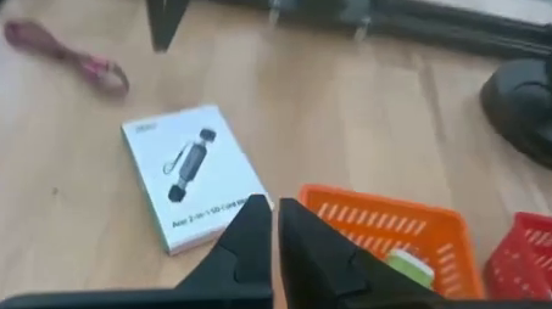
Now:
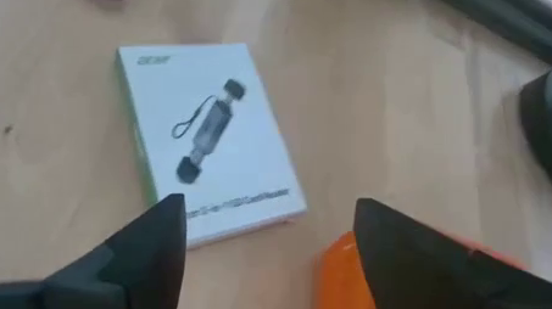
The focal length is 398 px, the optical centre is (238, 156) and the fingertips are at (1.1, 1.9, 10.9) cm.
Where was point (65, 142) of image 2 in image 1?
[91, 193]
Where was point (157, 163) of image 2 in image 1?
[153, 193]
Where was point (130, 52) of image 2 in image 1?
[130, 126]
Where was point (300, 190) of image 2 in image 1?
[266, 194]
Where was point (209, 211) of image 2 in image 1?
[194, 219]
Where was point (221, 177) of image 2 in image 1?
[201, 193]
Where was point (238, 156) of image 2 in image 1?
[214, 178]
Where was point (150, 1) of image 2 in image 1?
[143, 93]
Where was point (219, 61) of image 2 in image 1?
[194, 118]
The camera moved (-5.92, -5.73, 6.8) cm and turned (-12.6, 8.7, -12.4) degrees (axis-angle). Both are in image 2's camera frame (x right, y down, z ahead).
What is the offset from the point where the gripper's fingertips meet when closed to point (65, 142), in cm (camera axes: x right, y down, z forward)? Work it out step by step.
Match in image 1: (91, 193)
Lens distortion: small
With the camera's turn undone = (91, 193) rotated by (12.6, -8.7, 12.4) degrees = (20, 63)
Shift in y = 63 - 142 = -79 px
Pixels from centre = 63 - 156 = -93 px
Depth = (focal length · move down - pixels from centre · move ahead) / shift = (398 · (-5.73) - (-93) · 6.8) / (-79) = (-2280.54 - (-632.4)) / (-79) = -1648.14 / (-79) = 20.9 cm
Right of the camera = (x - centre x) · depth / focal length = (65 - 238) · 20.9 / 398 = -9.1 cm
Down from the camera = (y - centre y) · depth / focal length = (142 - 156) · 20.9 / 398 = -0.7 cm
Offset = (right, down, depth) - fingertips = (-9.1, -0.7, 20.9) - (1.1, 1.9, 10.9) = (-10.2, -2.6, 10.0) cm
If I closed now, would that point be between the fingertips? no
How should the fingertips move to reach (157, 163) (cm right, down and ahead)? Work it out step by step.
Match in image 1: (153, 193)
Lens distortion: small
With the camera's turn undone = (153, 193) rotated by (12.6, -8.7, 12.4) degrees = (90, 78)
Shift in y = 78 - 163 = -85 px
Pixels from centre = 78 - 156 = -78 px
Depth = (focal length · move down - pixels from centre · move ahead) / shift = (398 · (-5.73) - (-78) · 6.8) / (-85) = (-2280.54 - (-530.4)) / (-85) = -1750.14 / (-85) = 20.6 cm
Right of the camera = (x - centre x) · depth / focal length = (157 - 238) · 20.6 / 398 = -4.2 cm
Down from the camera = (y - centre y) · depth / focal length = (163 - 156) · 20.6 / 398 = 0.4 cm
Offset = (right, down, depth) - fingertips = (-4.2, 0.4, 20.6) - (1.1, 1.9, 10.9) = (-5.3, -1.5, 9.7) cm
If I closed now, would that point be between the fingertips? no
